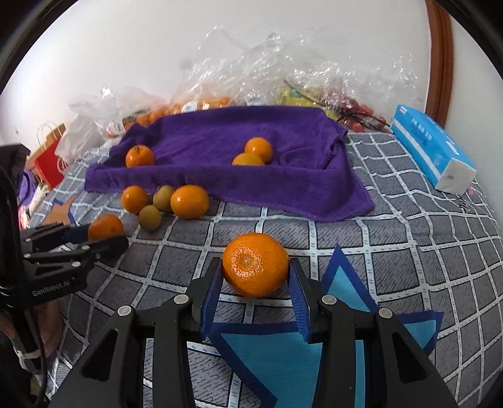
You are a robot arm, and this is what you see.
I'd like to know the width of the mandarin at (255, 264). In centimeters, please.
3.8 cm
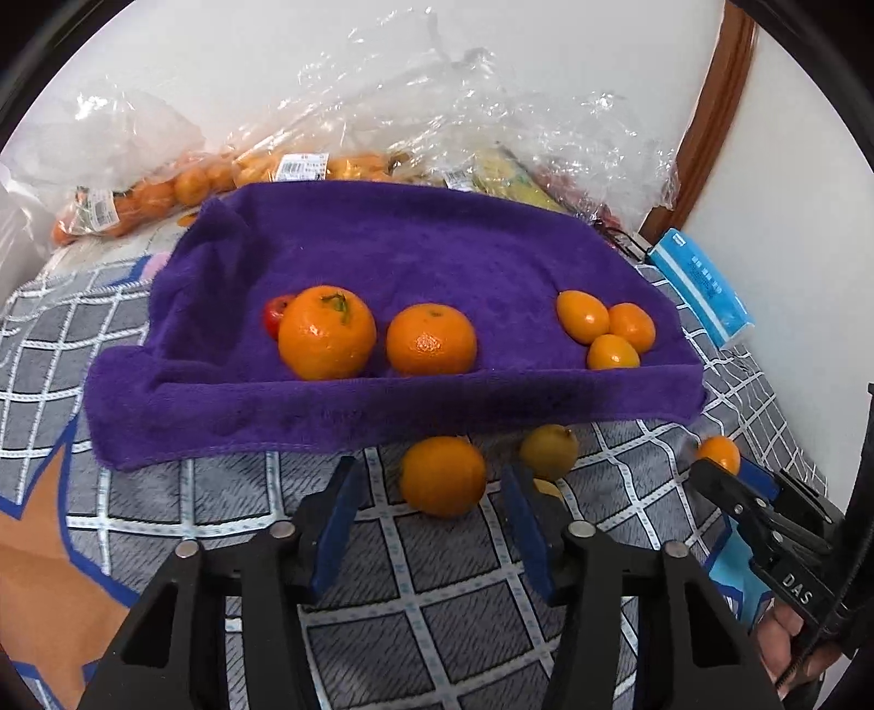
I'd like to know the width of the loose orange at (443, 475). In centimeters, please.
3.2 cm
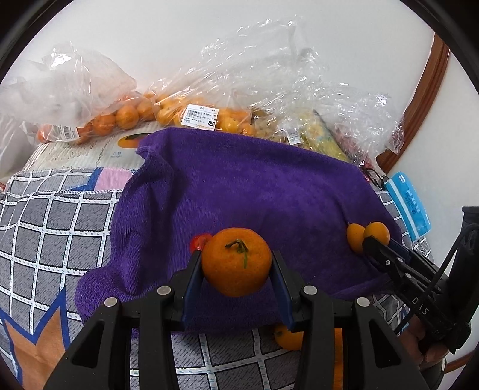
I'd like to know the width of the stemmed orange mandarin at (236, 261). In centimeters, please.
4.1 cm
